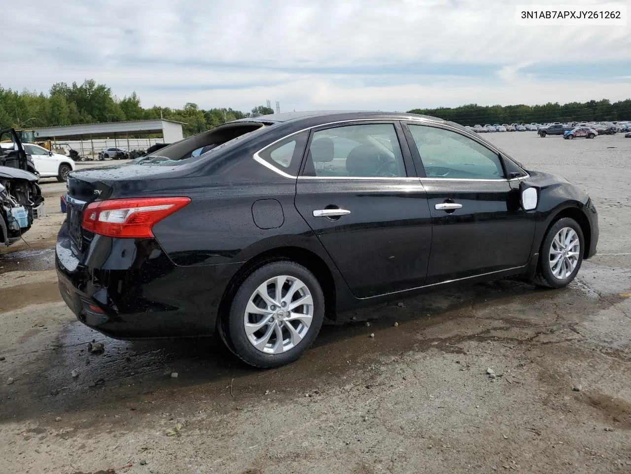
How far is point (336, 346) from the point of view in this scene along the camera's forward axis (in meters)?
4.00

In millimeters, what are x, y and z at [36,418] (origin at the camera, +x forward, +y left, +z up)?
(3043, 1565, -1018)

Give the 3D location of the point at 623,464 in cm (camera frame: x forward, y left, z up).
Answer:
(254, -144, -106)

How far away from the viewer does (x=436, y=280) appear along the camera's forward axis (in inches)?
167

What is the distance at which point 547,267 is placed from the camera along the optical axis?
498cm

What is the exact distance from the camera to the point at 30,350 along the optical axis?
13.1 feet

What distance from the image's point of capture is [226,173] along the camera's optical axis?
340 centimetres

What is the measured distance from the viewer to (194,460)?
2.63 meters

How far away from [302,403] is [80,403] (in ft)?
4.30

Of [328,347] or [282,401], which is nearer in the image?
[282,401]

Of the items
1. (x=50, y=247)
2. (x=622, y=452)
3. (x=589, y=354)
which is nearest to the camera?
(x=622, y=452)

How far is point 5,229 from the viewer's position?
22.2ft

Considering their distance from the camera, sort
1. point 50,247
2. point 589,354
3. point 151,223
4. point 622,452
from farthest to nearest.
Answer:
point 50,247 → point 589,354 → point 151,223 → point 622,452

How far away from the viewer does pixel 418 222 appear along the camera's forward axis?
4.02 metres

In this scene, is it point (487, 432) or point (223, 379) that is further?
point (223, 379)

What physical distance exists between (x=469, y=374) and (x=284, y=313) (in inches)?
49.2

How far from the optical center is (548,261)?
499 cm

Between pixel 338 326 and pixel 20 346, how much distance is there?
2432 millimetres

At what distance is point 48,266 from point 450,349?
5144 millimetres

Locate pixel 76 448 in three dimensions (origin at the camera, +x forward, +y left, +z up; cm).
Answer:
(274, 121, -107)

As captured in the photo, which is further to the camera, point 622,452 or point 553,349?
point 553,349

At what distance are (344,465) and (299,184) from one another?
69.5 inches

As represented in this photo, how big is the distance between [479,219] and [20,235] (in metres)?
5.89
